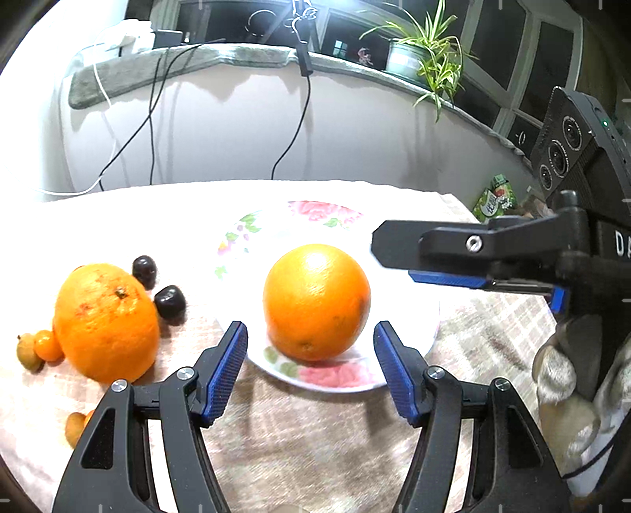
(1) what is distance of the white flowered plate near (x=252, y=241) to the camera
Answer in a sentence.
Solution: Seen from the camera, the white flowered plate near (x=252, y=241) lies at a depth of 194 mm.
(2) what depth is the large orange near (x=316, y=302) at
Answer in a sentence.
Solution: The range from the camera to the large orange near (x=316, y=302) is 111 mm.
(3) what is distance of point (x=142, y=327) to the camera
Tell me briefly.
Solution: The camera is separated from point (x=142, y=327) by 105 mm.
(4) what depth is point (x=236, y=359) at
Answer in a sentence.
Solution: Seen from the camera, point (x=236, y=359) lies at a depth of 99 mm.
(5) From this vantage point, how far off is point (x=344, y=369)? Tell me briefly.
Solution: The camera sees point (x=344, y=369) at a depth of 132 mm.
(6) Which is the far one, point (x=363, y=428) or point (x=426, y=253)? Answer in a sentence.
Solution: Measured from the camera, the farther of point (x=363, y=428) and point (x=426, y=253) is point (x=363, y=428).
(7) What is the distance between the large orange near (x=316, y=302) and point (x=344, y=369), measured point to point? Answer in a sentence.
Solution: The direct distance between the large orange near (x=316, y=302) and point (x=344, y=369) works out to 52 mm.
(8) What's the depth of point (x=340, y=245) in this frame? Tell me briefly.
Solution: Looking through the camera, point (x=340, y=245) is about 230 mm away.
